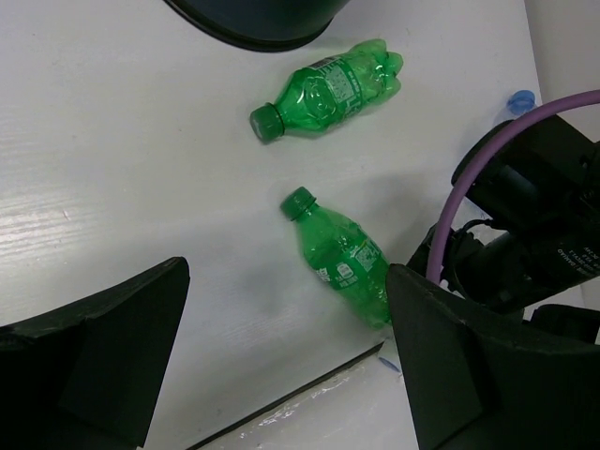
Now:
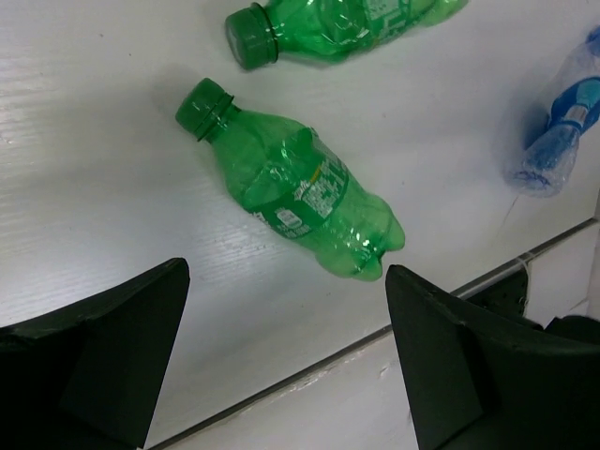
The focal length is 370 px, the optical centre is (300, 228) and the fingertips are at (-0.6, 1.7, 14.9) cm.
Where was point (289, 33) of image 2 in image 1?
[289, 117]
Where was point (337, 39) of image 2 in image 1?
[320, 116]
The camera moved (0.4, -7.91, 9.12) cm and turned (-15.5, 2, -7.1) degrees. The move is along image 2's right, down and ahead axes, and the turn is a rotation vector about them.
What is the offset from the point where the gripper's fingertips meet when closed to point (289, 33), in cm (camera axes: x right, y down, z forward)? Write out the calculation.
Same point in image 1: (289, 117)
Lens distortion: small
With the camera's turn undone = (289, 117) rotated by (15.5, -2, 7.1) degrees = (296, -6)
Shift in y = -6 − 33 = -39 px
Pixels from centre = -6 − 228 = -234 px
Depth = (focal length × move down − pixels from centre × move ahead) ÷ shift = (370 × (-7.91) − (-234) × 9.12) ÷ (-39) = (-2926.7 − (-2134.08)) ÷ (-39) = -792.62 ÷ (-39) = 20.3 cm
Right of the camera = (x − centre x) × depth ÷ focal length = (289 − 300) × 20.3 ÷ 370 = -0.6 cm
Down from the camera = (y − centre y) × depth ÷ focal length = (33 − 228) × 20.3 ÷ 370 = -10.7 cm
From the fingertips = (right, down, depth) − fingertips = (-0.6, -10.7, 20.3) − (-0.6, 1.7, 14.9) = (0.0, -12.4, 5.4) cm
Between the fingers? no
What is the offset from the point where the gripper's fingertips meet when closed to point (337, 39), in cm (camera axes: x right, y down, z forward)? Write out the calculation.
Same point in image 1: (320, 116)
Lens distortion: small
With the camera's turn undone = (320, 116) rotated by (15.5, -2, 7.1) degrees = (331, -2)
Shift in y = -2 − 39 = -41 px
Pixels from centre = -2 − 228 = -230 px
Depth = (focal length × move down − pixels from centre × move ahead) ÷ shift = (370 × (-7.91) − (-230) × 9.12) ÷ (-41) = (-2926.7 − (-2097.6)) ÷ (-41) = -829.1 ÷ (-41) = 20.2 cm
Right of the camera = (x − centre x) × depth ÷ focal length = (337 − 300) × 20.2 ÷ 370 = 2.0 cm
Down from the camera = (y − centre y) × depth ÷ focal length = (39 − 228) × 20.2 ÷ 370 = -10.3 cm
From the fingertips = (right, down, depth) − fingertips = (2.0, -10.3, 20.2) − (-0.6, 1.7, 14.9) = (2.6, -12.0, 5.3) cm
Between the fingers? no
